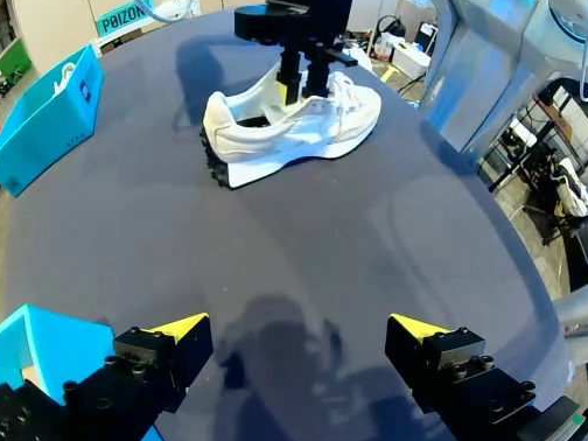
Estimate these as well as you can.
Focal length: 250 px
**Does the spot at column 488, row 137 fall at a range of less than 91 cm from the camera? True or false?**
True.

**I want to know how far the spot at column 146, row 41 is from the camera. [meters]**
Around 0.616 m.

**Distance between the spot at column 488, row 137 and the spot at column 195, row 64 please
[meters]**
I'd say 0.892 m.

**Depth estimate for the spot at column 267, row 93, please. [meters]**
Around 0.310 m.

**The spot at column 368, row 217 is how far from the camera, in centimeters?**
The spot at column 368, row 217 sits about 31.8 cm away.

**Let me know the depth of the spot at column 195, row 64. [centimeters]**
I'd say 49.3 cm.

